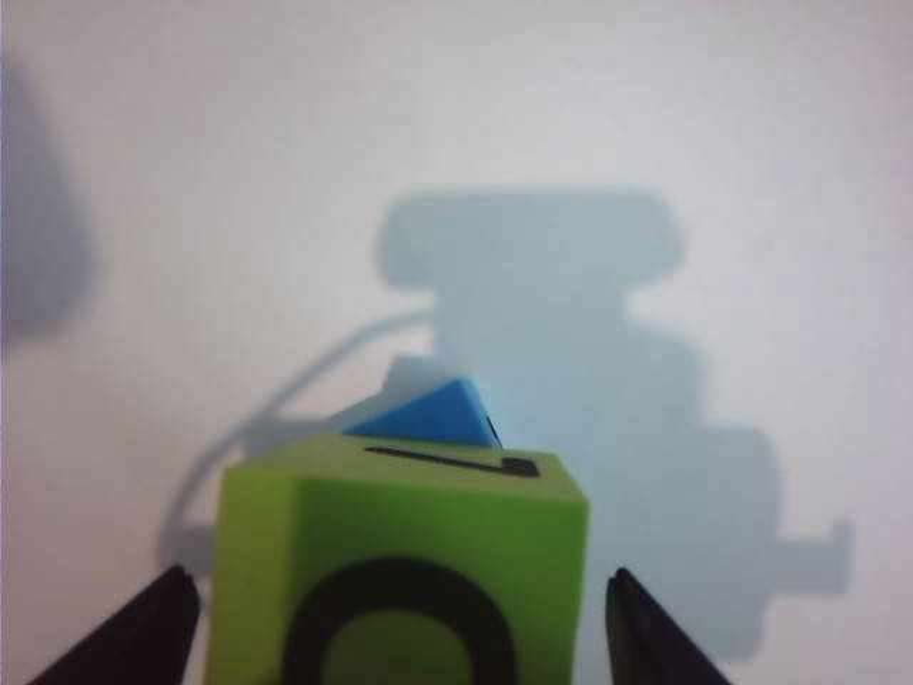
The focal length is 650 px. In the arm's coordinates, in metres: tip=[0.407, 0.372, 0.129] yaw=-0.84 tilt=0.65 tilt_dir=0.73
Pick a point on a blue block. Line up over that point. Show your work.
Blue block: at (448, 414)
Going straight down, the gripper lands at: (404, 593)
Error right in the picture ≈ 0.004 m
Error up in the picture ≈ 0.025 m
Picture right, in the arm's axes = (cos(yaw), sin(yaw)) = (cos(-0.84), sin(-0.84)) = (0.667, -0.745)
Picture up, in the arm's axes = (-sin(yaw), cos(yaw)) = (0.745, 0.667)
Move = error right × picture right + error up × picture up = 0.004 × (0.667, -0.745) + 0.025 × (0.745, 0.667) = (0.021, 0.014) m
Target = tip + move = (0.407, 0.372) + (0.021, 0.014) = (0.428, 0.386) m
Distance to move = √(0.021² + 0.014²) = 0.025 m
Lined up to begin with (within 0.02 m)? 0.025 ≥ 0.02, so no
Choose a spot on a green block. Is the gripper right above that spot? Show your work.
Green block: at (378, 560)
Going straight down, the gripper lands at: (404, 593)
Error right in the picture ≈ -0.003 m
Error up in the picture ≈ 0.008 m
Picture right, in the arm's axes = (cos(yaw), sin(yaw)) = (cos(-0.84), sin(-0.84)) = (0.667, -0.745)
Picture up, in the arm's axes = (-sin(yaw), cos(yaw)) = (0.745, 0.667)
Move = error right × picture right + error up × picture up = -0.003 × (0.667, -0.745) + 0.008 × (0.745, 0.667) = (0.004, 0.008) m
Target = tip + move = (0.407, 0.372) + (0.004, 0.008) = (0.411, 0.380) m
Distance to move = √(0.004² + 0.008²) = 0.009 m
Lined up (within 0.02 m)? 0.009 < 0.02, so yes
